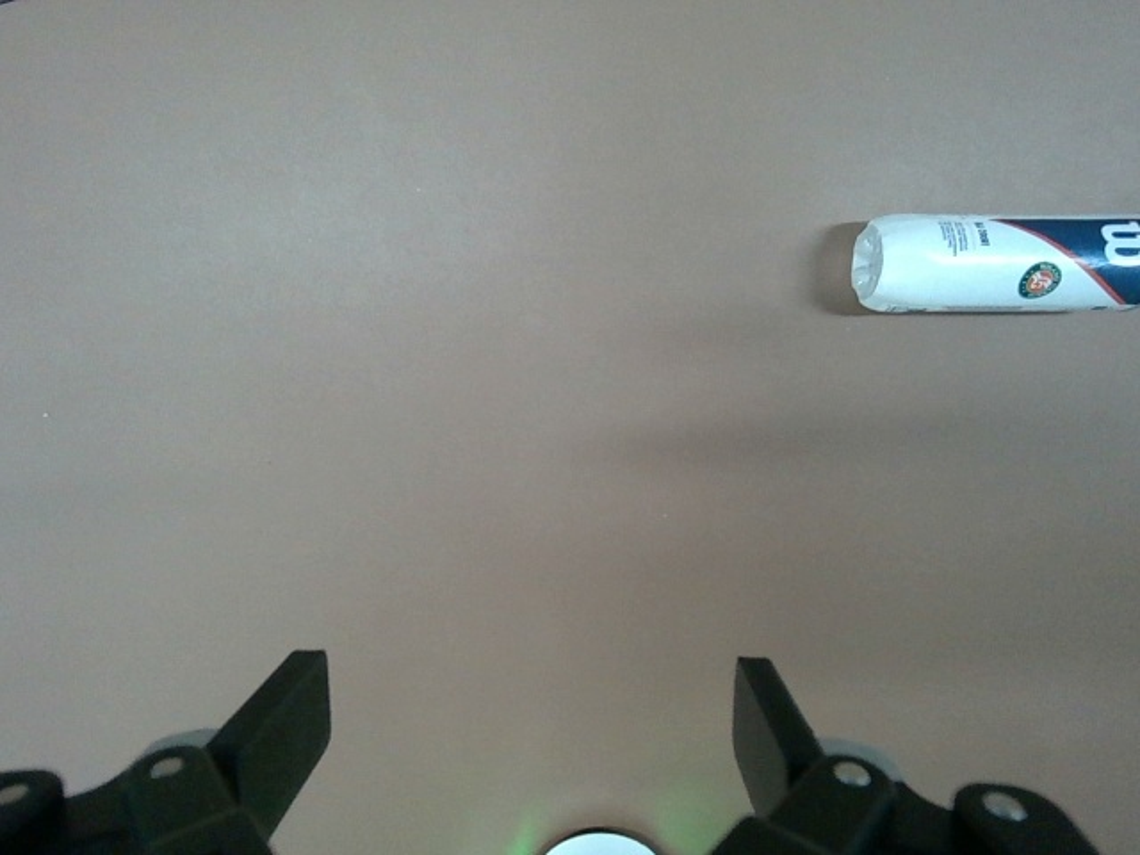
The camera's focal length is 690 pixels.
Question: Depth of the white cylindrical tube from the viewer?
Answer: 51.3 cm.

